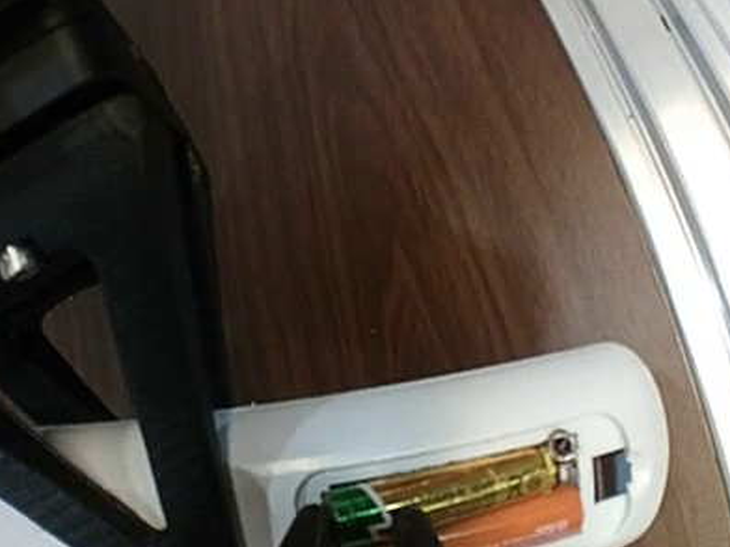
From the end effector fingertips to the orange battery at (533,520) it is 3.1 centimeters.
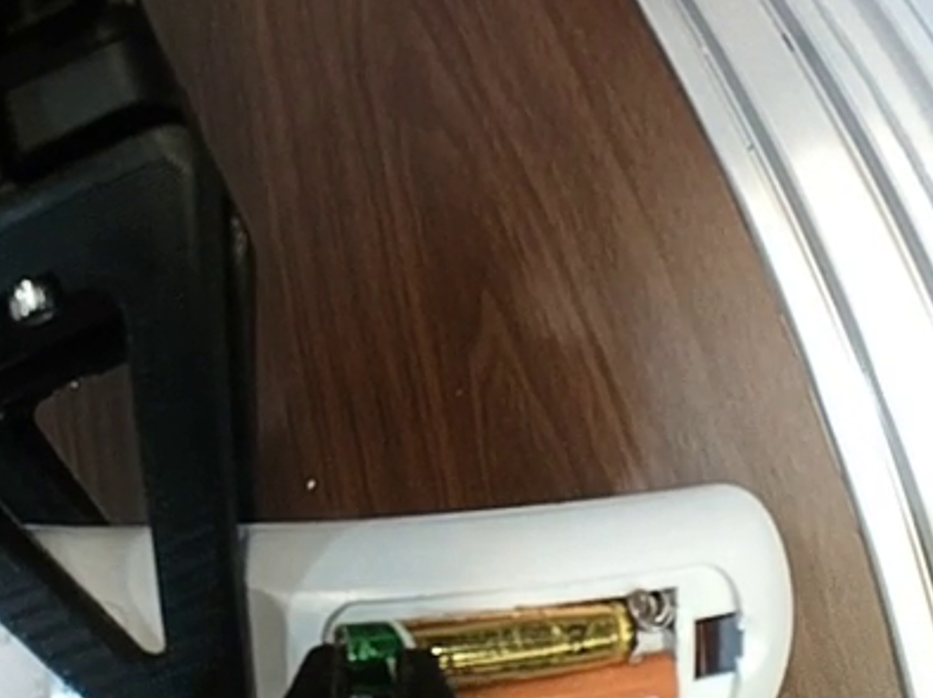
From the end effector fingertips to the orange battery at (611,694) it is 3.6 centimeters.
